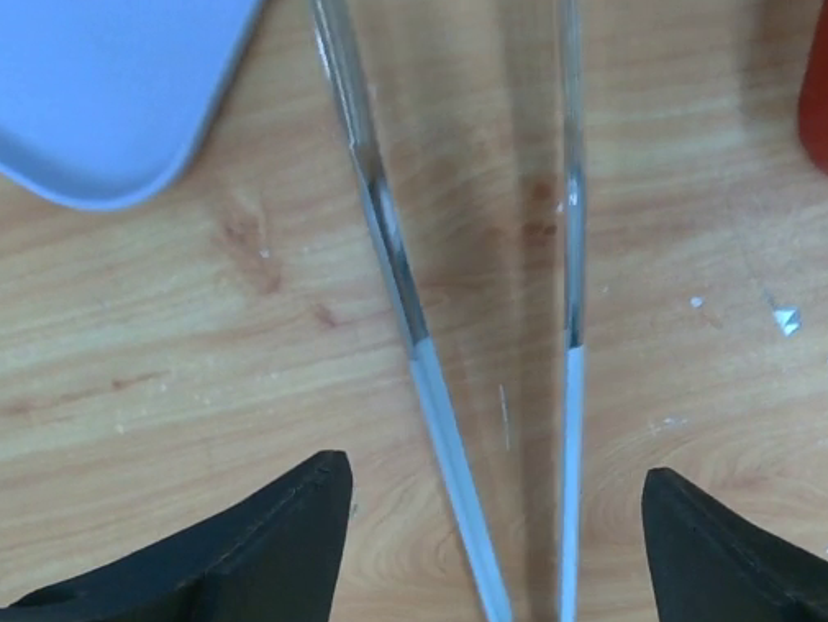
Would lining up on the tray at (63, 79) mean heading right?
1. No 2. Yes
1
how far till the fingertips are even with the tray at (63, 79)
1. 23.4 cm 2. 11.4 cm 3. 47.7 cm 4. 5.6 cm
2
